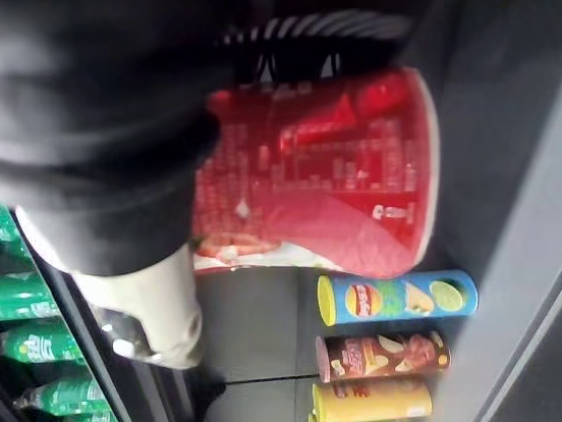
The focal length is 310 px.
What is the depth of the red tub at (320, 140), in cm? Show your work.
Actual size ≈ 4.6 cm
Edges: (310, 250), (326, 80)
Apparent size = √((326 - 310)² + (250 - 80)²) = 171 px
Depth = focal length · actual size / apparent size = 310 · 4.6 / 171 = 8.3 cm
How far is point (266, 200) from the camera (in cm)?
8.4
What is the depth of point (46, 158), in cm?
6.1
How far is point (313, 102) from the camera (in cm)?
7.9
